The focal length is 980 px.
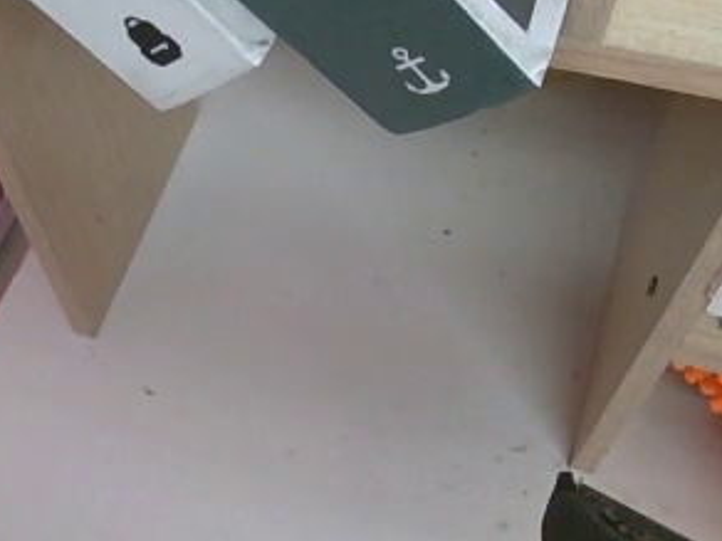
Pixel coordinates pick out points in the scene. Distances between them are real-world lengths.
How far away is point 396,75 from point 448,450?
0.901ft

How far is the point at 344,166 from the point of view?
0.54 meters

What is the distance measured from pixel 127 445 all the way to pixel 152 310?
7.5cm

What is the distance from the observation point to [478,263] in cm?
50.7

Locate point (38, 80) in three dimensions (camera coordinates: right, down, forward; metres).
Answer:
(-0.122, -0.071, 0.364)

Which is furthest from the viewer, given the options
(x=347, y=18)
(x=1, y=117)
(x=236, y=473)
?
(x=236, y=473)

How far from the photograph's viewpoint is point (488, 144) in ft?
1.80

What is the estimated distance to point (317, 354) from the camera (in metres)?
0.48

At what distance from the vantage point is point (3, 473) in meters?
0.44

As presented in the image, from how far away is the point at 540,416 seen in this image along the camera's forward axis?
1.515 feet

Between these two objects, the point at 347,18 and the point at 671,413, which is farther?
the point at 671,413

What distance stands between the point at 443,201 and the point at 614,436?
0.550 feet

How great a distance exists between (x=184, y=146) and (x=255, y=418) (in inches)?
6.71

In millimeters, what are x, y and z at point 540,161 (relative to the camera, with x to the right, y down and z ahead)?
(94, -56, 541)

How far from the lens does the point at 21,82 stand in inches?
13.83

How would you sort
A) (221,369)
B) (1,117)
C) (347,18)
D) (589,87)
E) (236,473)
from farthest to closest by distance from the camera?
(589,87) > (221,369) > (236,473) > (1,117) > (347,18)

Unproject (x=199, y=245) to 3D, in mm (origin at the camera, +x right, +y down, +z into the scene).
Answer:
(-86, -13, 511)

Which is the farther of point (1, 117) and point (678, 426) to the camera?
point (678, 426)

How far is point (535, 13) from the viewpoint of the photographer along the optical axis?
0.667 feet

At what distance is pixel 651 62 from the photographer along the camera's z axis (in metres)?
0.24

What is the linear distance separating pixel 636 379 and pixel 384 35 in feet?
0.70

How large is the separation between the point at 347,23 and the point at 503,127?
36.5 cm

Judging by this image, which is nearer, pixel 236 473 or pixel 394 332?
pixel 236 473
